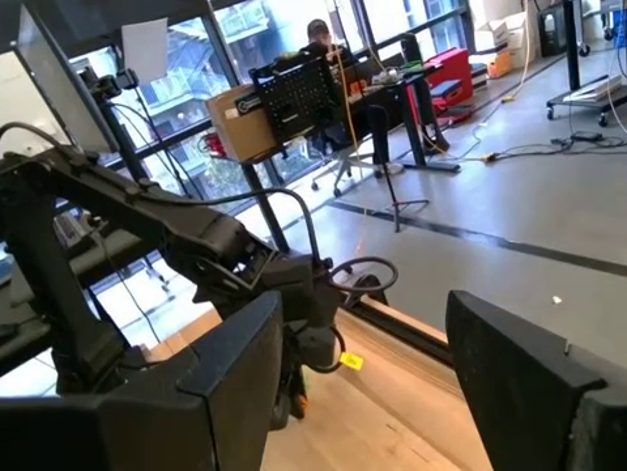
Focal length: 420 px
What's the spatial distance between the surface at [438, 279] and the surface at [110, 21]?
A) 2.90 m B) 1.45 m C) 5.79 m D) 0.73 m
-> A) 2.90 m
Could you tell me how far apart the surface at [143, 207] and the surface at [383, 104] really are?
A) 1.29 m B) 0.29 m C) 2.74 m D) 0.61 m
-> C) 2.74 m
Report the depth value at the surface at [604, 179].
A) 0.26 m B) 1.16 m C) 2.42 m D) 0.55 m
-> C) 2.42 m
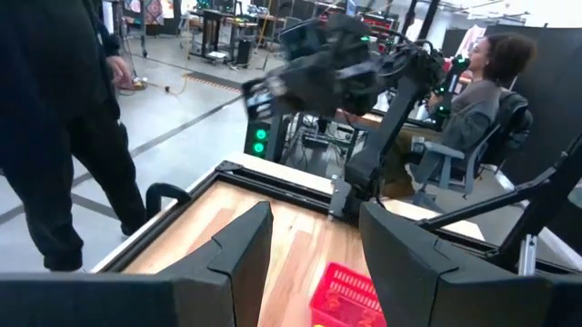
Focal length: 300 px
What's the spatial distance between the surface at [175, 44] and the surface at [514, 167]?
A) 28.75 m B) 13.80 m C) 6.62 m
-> C) 6.62 m
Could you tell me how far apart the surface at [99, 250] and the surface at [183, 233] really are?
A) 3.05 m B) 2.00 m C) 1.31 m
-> C) 1.31 m
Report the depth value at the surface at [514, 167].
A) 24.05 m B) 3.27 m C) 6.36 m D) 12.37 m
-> B) 3.27 m
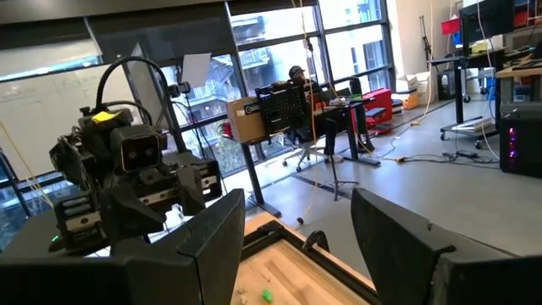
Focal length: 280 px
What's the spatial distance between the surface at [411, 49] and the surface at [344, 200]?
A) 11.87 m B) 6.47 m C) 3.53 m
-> C) 3.53 m
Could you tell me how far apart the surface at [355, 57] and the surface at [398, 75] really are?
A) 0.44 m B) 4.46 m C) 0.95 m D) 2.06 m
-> C) 0.95 m
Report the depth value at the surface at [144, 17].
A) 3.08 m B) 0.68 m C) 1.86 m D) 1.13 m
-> A) 3.08 m
